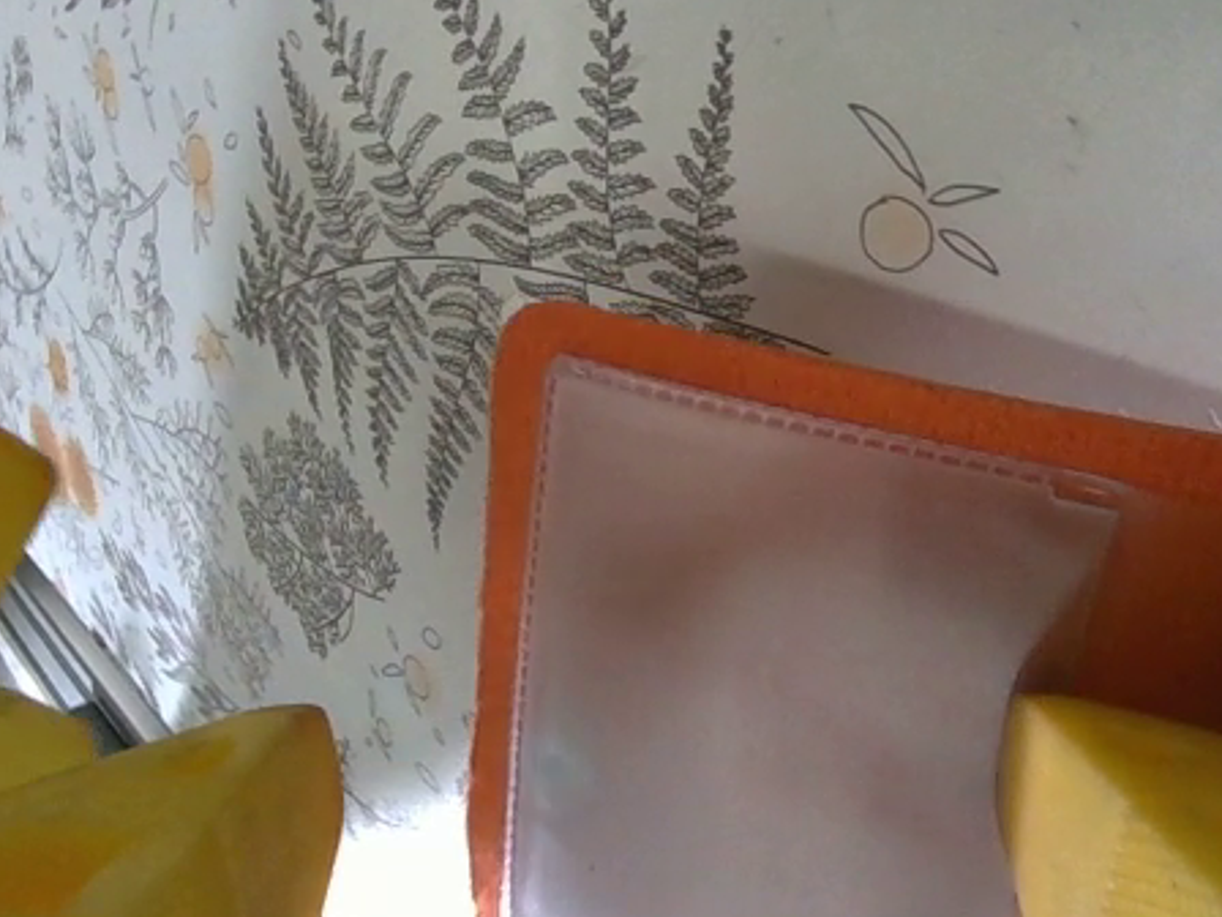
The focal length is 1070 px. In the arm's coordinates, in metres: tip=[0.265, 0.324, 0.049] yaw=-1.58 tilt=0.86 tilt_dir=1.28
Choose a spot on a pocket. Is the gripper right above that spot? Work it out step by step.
Pocket: pixel (664, 866)
Spot straight below the gripper: (774, 693)
Error right in the picture: about -0.013 m
Error up in the picture: about -0.025 m
Picture right, in the arm's axes = (cos(yaw), sin(yaw)) = (cos(-1.58), sin(-1.58)) = (-0.009, -1.000)
Picture up, in the arm's axes = (-sin(yaw), cos(yaw)) = (1.000, -0.009)
Move = error right * picture right + error up * picture up = -0.013 * (-0.009, -1.000) + (-0.025) * (1.000, -0.009) = (-0.025, 0.013) m
Target = tip + move = (0.265, 0.324) + (-0.025, 0.013) = (0.240, 0.337) m
Distance to move = sqrt((-0.025)^2 + 0.013^2) = 0.028 m
Lined up (within 0.02 m)? 0.028 >= 0.02, so no
